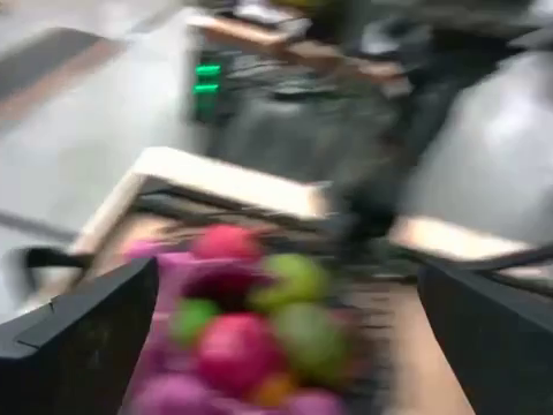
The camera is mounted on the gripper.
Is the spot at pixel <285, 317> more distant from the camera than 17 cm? yes
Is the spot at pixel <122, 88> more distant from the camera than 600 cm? no
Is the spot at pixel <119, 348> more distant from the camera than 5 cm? yes
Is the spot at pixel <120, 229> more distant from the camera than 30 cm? yes
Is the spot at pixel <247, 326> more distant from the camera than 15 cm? yes
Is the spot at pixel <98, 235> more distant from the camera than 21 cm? yes
